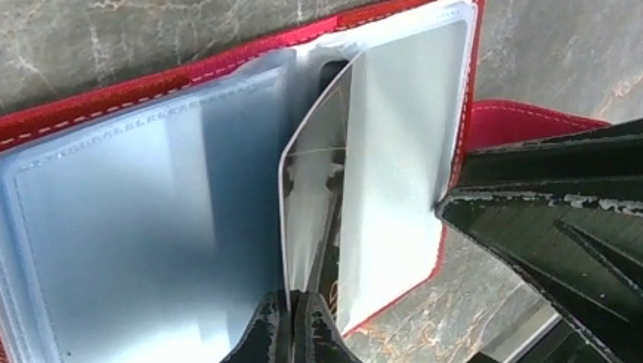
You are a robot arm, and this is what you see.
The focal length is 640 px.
Of pixel (252, 19) and pixel (3, 304), the one in front from the camera's view is pixel (3, 304).
In the real scene, pixel (53, 317) and pixel (33, 89) are separated by 43 mm, point to point.
Pixel (339, 55) has a depth from the camera of 151 mm.
From the viewpoint of this photo, pixel (33, 89) is 104 mm away.
The distance from the camera to pixel (95, 260) is 119 mm.
